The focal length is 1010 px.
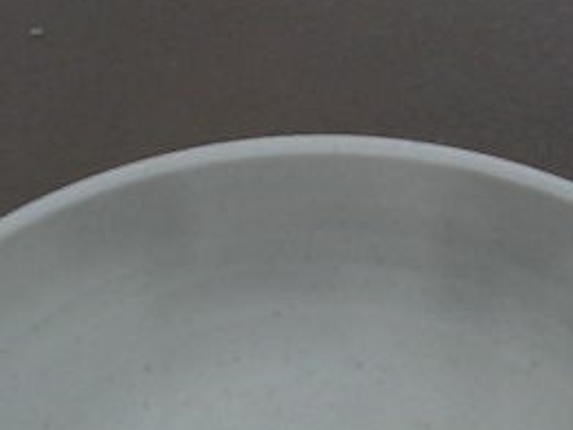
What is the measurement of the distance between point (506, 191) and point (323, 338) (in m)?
0.043

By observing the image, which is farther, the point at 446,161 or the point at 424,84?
the point at 424,84

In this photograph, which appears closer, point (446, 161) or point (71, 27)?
point (446, 161)

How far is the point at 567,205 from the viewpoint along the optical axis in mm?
153

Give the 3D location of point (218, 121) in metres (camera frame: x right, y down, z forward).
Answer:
(-0.012, -0.017, 0.185)

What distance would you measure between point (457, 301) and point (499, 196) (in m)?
0.025

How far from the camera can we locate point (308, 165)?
15.8 centimetres

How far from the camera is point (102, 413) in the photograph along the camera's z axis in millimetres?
177

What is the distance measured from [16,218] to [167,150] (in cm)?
3.5

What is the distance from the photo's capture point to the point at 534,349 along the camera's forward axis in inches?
6.75

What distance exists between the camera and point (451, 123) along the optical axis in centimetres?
18.1

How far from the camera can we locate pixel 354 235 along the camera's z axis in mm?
169

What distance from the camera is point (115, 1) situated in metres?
0.188

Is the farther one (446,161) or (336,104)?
(336,104)

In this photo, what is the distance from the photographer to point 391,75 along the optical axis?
18.3cm

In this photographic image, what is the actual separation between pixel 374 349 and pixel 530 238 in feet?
0.111

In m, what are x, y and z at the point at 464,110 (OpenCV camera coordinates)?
(0.032, -0.018, 0.181)

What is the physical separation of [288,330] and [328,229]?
0.81 inches

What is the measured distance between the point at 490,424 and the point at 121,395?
6.4cm

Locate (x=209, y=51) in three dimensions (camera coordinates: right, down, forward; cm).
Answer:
(-1.4, -3.0, 18.6)

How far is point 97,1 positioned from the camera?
7.40 inches
